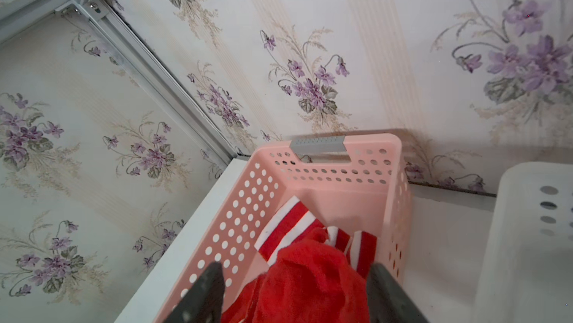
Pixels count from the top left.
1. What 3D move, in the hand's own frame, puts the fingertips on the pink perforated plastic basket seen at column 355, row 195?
8.1 centimeters right, then 12.8 centimeters down, then 19.9 centimeters forward.
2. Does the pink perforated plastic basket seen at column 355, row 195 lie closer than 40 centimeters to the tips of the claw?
Yes.
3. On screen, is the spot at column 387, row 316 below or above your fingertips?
Below.
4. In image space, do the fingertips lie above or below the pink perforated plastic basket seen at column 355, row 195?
Below.
